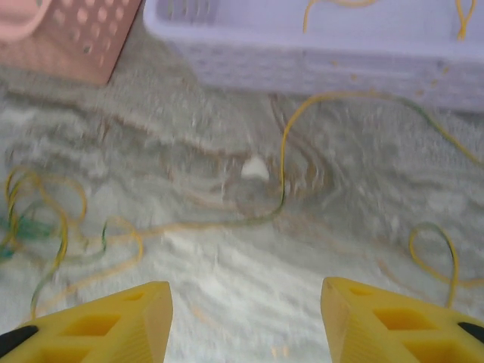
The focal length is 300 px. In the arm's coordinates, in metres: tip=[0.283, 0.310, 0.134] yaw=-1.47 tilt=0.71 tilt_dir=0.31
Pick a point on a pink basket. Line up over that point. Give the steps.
Pink basket: pixel (71, 39)
Going straight down, the gripper lands at: (276, 273)
Error right in the image ≈ -0.131 m
Error up in the image ≈ 0.162 m
Image right, in the arm's axes = (cos(yaw), sin(yaw)) = (cos(-1.47), sin(-1.47)) = (0.101, -0.995)
Image up, in the arm's axes = (-sin(yaw), cos(yaw)) = (0.995, 0.101)
Move = error right × image right + error up × image up = -0.131 × (0.101, -0.995) + 0.162 × (0.995, 0.101) = (0.148, 0.147) m
Target = tip + move = (0.283, 0.310) + (0.148, 0.147) = (0.431, 0.457) m
Length of the move = √(0.148² + 0.147²) = 0.209 m
Lined up before moving (within 0.02 m)? 0.209 ≥ 0.02, so no
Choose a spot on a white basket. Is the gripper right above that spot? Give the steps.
White basket: pixel (397, 47)
Going straight down, the gripper lands at: (276, 273)
Error right in the image ≈ 0.070 m
Error up in the image ≈ 0.106 m
Image right, in the arm's axes = (cos(yaw), sin(yaw)) = (cos(-1.47), sin(-1.47)) = (0.101, -0.995)
Image up, in the arm's axes = (-sin(yaw), cos(yaw)) = (0.995, 0.101)
Move = error right × image right + error up × image up = 0.070 × (0.101, -0.995) + 0.106 × (0.995, 0.101) = (0.113, -0.059) m
Target = tip + move = (0.283, 0.310) + (0.113, -0.059) = (0.396, 0.251) m
Length of the move = √(0.113² + (-0.059)²) = 0.127 m
Lined up (within 0.02 m)? 0.127 ≥ 0.02, so no
